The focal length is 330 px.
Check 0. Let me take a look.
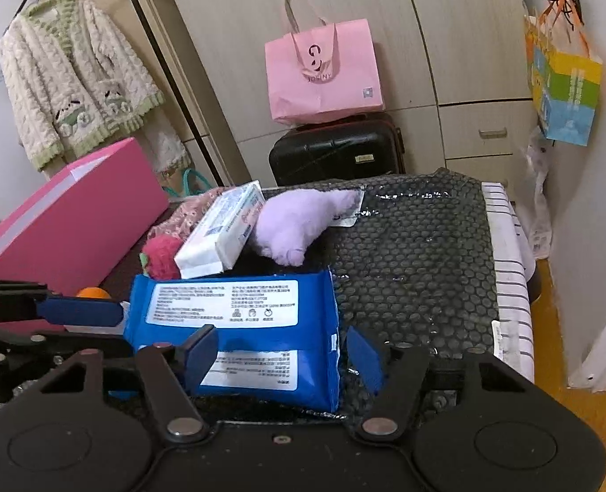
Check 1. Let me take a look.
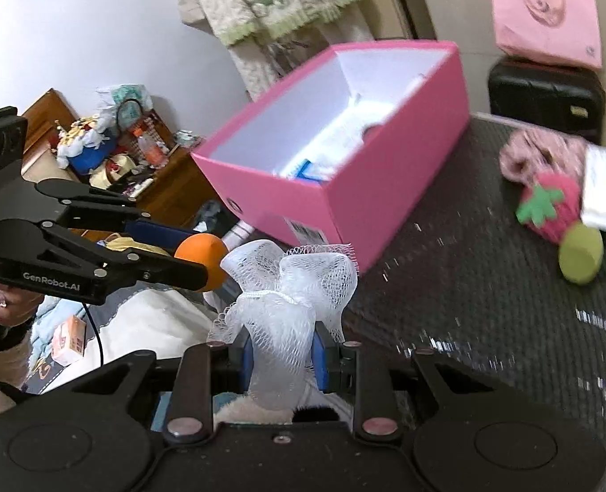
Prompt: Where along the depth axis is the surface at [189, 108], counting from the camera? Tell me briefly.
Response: That's 1424 millimeters.

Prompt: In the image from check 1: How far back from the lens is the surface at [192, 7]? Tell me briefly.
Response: Looks like 1128 millimeters.

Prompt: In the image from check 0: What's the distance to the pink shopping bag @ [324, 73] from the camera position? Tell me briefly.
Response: That's 804 millimeters.

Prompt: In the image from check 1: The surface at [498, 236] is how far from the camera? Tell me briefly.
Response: 263 millimeters or so.

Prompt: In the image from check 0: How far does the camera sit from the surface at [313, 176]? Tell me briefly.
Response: Looks like 899 millimeters.

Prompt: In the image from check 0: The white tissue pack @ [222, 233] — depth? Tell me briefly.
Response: I'd say 215 millimeters.

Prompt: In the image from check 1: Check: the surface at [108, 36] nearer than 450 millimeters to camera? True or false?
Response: false

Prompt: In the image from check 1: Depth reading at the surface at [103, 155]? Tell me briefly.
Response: Close to 1066 millimeters.

